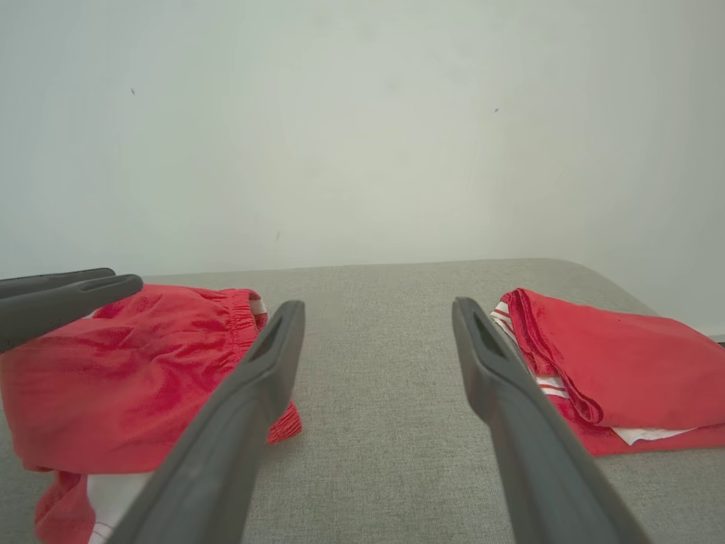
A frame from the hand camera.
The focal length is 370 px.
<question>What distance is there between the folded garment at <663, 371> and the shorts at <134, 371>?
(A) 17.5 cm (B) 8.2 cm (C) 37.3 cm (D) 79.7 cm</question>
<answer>C</answer>
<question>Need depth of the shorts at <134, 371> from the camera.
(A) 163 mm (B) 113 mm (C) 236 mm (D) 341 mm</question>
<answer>C</answer>
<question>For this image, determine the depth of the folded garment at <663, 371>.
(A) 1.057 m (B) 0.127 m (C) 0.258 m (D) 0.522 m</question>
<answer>C</answer>
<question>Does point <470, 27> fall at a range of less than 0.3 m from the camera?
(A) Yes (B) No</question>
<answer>B</answer>
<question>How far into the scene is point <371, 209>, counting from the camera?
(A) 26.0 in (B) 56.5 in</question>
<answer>A</answer>
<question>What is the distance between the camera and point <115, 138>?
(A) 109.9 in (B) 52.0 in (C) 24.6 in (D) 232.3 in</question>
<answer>C</answer>
